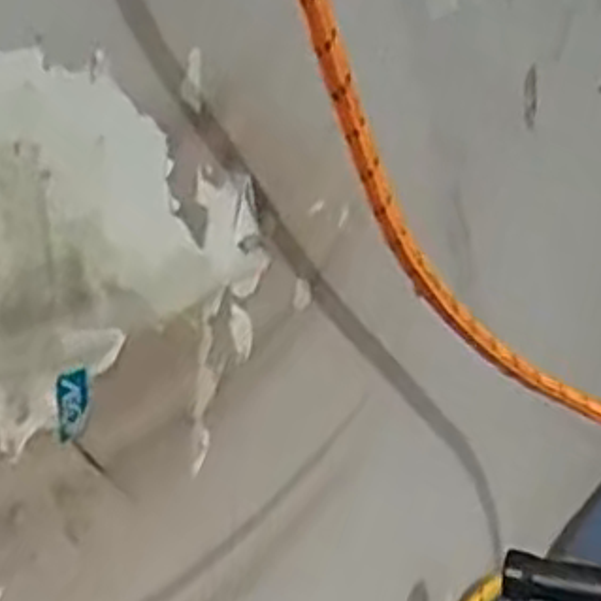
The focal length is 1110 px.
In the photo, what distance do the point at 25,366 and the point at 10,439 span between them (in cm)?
3.2

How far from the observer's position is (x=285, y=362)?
0.661 meters

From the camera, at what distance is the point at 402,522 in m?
0.837

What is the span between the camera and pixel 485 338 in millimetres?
718

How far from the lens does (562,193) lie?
1037 millimetres

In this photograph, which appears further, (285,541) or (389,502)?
(389,502)

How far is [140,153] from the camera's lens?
533 millimetres

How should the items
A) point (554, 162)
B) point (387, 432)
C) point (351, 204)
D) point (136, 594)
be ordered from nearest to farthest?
point (136, 594) → point (351, 204) → point (387, 432) → point (554, 162)

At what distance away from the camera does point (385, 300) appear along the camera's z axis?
2.635 feet

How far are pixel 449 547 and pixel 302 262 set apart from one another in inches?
13.56

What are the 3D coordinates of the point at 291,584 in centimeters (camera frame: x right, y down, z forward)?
(-0.6, 18.1, 72.2)

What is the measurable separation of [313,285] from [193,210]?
0.382 feet

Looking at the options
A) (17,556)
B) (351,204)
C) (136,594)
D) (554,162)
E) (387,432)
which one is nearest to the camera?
(17,556)

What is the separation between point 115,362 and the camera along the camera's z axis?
1.761ft

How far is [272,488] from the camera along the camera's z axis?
66.9 cm

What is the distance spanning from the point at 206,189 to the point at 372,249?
0.180 meters

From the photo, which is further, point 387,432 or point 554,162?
point 554,162

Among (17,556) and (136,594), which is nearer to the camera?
(17,556)

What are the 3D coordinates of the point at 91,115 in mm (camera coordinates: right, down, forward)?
(-95, -84, 501)

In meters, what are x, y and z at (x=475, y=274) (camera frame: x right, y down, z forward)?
(0.152, -0.023, 0.956)

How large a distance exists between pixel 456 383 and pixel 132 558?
396 millimetres

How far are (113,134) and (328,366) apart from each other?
24.4cm

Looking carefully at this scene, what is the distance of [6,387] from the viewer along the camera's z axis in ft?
1.609
